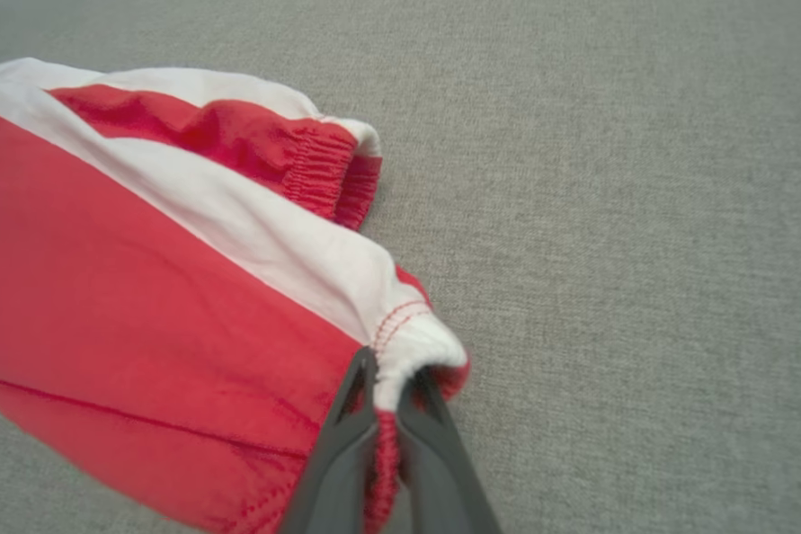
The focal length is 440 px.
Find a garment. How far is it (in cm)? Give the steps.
Location: (73, 226)
Opposite edges: (43, 441), (234, 74)
Size in the image = sqrt((234 - 43)^2 + (441 - 74)^2) = 414 px
True size ≈ 14.7 cm
Distance from the camera = focal length * true size / size in the image = 440 * 14.7 / 414 = 15.6 cm
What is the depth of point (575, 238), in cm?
13.8
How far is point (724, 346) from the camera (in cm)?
11.7
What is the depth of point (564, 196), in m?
0.147
